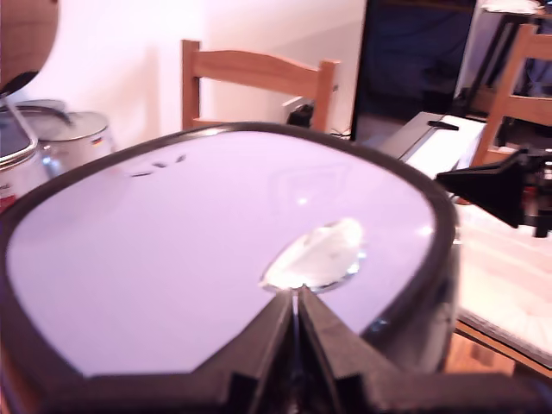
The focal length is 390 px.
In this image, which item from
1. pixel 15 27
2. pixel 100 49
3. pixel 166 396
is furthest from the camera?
pixel 100 49

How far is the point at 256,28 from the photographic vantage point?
951 millimetres

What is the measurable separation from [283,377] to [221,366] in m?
0.027

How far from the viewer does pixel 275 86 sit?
0.693 metres

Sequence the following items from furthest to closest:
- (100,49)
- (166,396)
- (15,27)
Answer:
(100,49) → (15,27) → (166,396)

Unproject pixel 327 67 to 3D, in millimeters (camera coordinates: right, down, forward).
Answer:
(77, -222, 627)

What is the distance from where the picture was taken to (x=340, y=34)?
1253mm

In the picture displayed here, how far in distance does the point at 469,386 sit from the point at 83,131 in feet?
1.763

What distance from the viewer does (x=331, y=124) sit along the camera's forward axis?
675 mm

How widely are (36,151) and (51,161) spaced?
0.031 metres

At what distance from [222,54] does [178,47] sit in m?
0.130

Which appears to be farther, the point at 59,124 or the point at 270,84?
the point at 270,84

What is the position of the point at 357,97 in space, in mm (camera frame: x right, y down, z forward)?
(175, -242, 873)

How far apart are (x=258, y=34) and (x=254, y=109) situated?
0.633 ft

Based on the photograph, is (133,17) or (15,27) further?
(133,17)

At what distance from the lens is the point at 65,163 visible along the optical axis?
1.642 ft

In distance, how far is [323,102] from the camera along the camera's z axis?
0.651 metres

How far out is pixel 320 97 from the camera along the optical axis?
65.1cm

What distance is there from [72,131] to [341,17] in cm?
99.0

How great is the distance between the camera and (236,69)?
0.723 meters

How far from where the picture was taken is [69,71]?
0.651 meters

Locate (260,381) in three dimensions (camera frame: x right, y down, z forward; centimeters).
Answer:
(-0.4, 3.4, 7.6)

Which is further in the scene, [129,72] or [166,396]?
[129,72]
